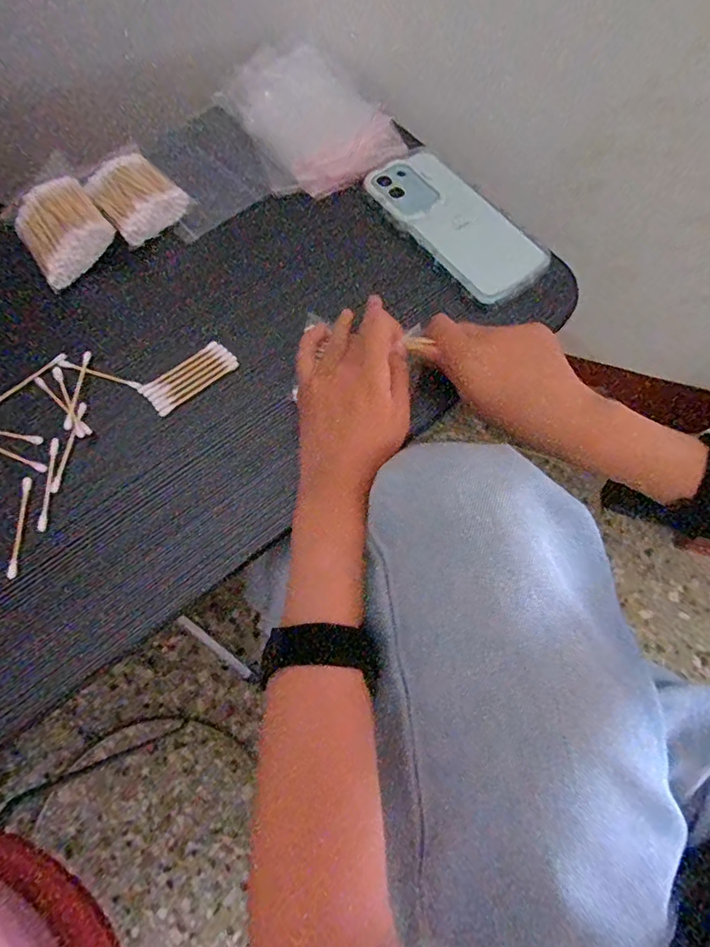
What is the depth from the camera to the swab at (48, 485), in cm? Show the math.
Edges: (56, 438), (40, 532)
Physical size across the view ≈ 6.8 cm
Size in pixels = sqrt((56 - 40)^2 + (532 - 438)^2) = 95 px
Focal length ≈ 500 px
Distance from the camera = focal length * physical size / size in pixels = 500 * 6.8 / 95 = 35.8 cm
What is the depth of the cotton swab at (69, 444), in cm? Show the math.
Edges: (86, 404), (53, 495)
Physical size across the view ≈ 7.1 cm
Size in pixels = sqrt((86 - 53)^2 + (495 - 404)^2) = 97 px
Distance from the camera = focal length * physical size / size in pixels = 500 * 7.1 / 97 = 36.6 cm
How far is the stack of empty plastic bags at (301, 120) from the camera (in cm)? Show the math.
Edges: (249, 58), (366, 175)
Physical size across the view ≈ 15.4 cm
Size in pixels = sqrt((366 - 249)^2 + (175 - 58)^2) = 165 px
Distance from the camera = focal length * physical size / size in pixels = 500 * 15.4 / 165 = 46.7 cm
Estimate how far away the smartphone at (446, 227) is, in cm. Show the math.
Edges: (383, 167), (526, 289)
Physical size across the view ≈ 15.9 cm
Size in pixels = sqrt((526 - 383)^2 + (289 - 167)^2) = 188 px
Distance from the camera = focal length * physical size / size in pixels = 500 * 15.9 / 188 = 42.3 cm
